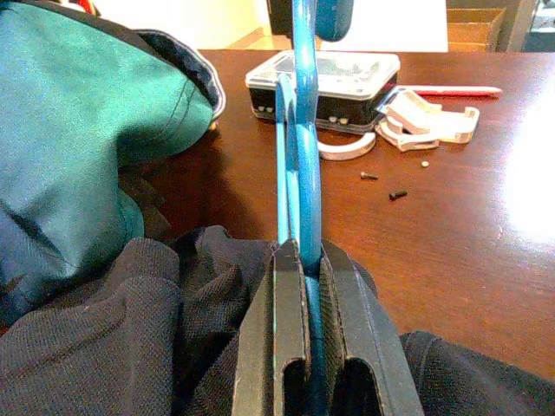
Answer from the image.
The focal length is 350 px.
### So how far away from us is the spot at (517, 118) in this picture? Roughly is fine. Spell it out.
Thirty-five centimetres

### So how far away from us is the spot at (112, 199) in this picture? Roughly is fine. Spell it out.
Sixteen centimetres

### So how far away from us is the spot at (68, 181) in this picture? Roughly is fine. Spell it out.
Fourteen centimetres

